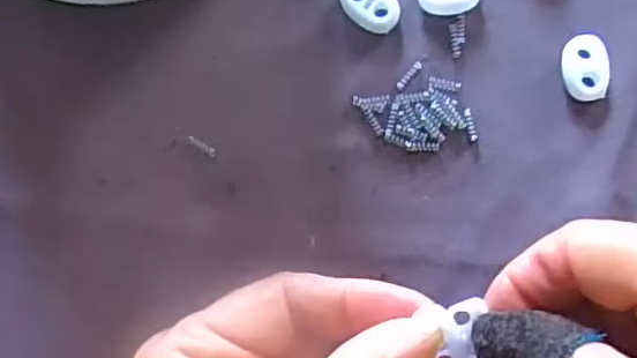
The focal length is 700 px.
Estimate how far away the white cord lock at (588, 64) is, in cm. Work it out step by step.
Edges: (585, 33), (585, 102)
Physical span ≈ 2.4 cm
Span in the image = 102 - 33 = 69 px
Distance from the camera = focal length * physical span / span in the image = 700 * 2.4 / 69 = 24.3 cm
